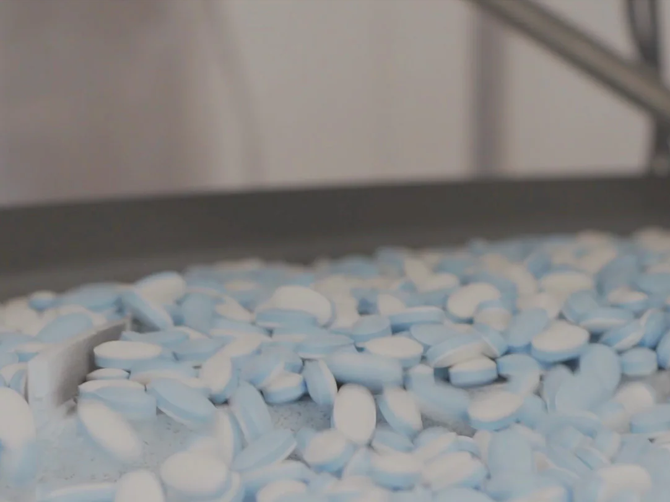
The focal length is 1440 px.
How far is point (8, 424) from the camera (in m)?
0.30
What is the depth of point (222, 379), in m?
0.33
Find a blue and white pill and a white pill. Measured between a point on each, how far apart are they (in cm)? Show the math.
Blue and white pill: pixel (126, 401), depth ≈ 31.5 cm
White pill: pixel (124, 353), depth ≈ 33.7 cm
Difference in the image plane ≈ 1.0 cm
Depth difference = 33.7 − 31.5 = 2.2 cm
Straight-line distance = √(difference in the image plane² + depth difference²) = √(1.0² + 2.2²) = 2.4 cm
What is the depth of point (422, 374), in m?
0.34
